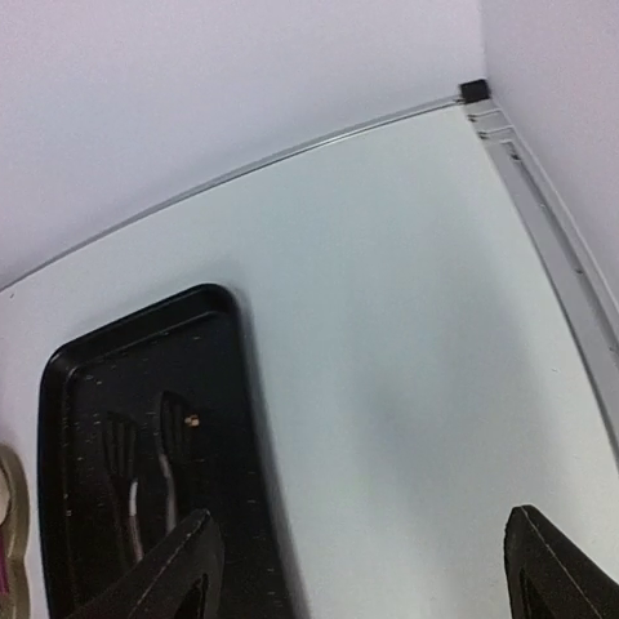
The black rectangular tray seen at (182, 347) lies roughly 31 cm from the fingertips.
